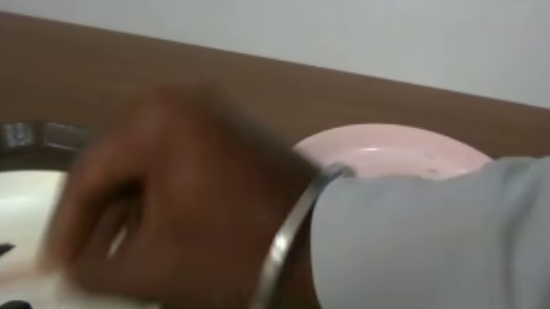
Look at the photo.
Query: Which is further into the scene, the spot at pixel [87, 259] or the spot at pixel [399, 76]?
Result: The spot at pixel [399, 76].
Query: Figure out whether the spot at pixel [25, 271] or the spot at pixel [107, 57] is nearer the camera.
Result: The spot at pixel [25, 271].
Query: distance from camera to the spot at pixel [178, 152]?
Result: About 7.8 inches.
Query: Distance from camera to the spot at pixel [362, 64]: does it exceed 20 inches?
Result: Yes.
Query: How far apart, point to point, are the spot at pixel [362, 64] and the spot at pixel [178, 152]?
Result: About 17.9 inches.
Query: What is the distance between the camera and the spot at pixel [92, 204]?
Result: About 8.3 inches.
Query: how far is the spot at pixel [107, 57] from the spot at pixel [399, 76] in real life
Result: About 12.6 inches.
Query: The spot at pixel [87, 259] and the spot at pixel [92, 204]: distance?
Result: About 0.8 inches.
